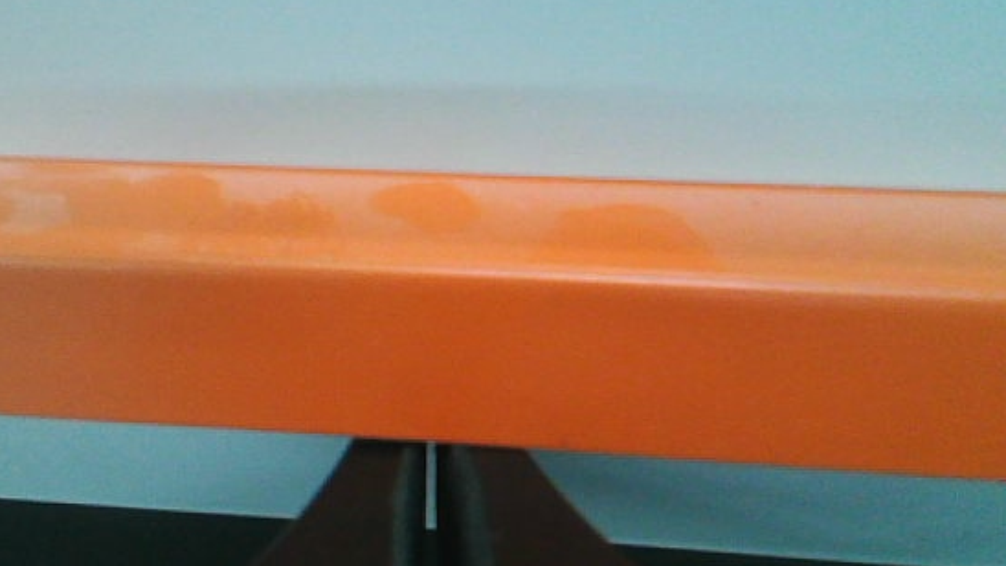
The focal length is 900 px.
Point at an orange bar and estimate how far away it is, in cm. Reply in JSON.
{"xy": [799, 326], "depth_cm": 8.6}
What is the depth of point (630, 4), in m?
0.093
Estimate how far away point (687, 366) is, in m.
0.090
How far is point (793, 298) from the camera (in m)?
0.085
